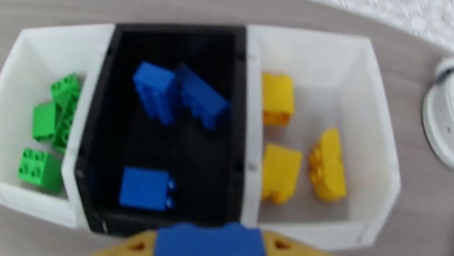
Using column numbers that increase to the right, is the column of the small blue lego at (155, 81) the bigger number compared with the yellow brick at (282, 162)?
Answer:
No
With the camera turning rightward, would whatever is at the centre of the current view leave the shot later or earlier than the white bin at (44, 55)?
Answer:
Later
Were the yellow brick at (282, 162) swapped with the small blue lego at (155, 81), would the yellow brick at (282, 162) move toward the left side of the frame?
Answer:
Yes
